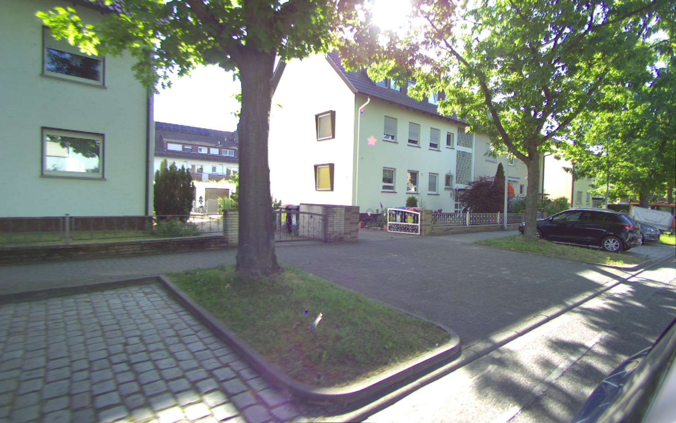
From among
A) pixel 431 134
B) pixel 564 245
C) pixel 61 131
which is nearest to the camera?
pixel 61 131

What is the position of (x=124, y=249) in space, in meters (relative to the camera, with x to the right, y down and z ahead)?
(-4.35, 0.84, 7.28)

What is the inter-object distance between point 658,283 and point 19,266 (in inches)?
481

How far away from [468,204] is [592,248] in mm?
8937

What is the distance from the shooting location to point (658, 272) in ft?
28.6

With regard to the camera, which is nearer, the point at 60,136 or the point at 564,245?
the point at 60,136

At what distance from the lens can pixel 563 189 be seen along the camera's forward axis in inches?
1540

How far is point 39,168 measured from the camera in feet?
33.3

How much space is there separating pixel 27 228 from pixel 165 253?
5673 mm

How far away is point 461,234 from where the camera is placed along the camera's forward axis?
14.3 metres

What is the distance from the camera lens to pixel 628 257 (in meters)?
10.5

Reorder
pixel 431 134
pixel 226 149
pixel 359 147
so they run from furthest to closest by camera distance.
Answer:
pixel 226 149 > pixel 431 134 > pixel 359 147

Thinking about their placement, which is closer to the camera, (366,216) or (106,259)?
(106,259)

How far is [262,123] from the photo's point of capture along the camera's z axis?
17.9 ft

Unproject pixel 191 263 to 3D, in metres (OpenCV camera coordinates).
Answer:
(-2.78, 1.05, 6.83)

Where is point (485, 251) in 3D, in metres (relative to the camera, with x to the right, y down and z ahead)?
(4.57, 1.26, 10.52)

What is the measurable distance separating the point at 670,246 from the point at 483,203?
772 centimetres

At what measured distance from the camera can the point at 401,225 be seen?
15.0m

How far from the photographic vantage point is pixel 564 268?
28.2ft

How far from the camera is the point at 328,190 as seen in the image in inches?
770

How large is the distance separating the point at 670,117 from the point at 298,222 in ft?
78.4

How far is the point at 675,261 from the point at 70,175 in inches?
739
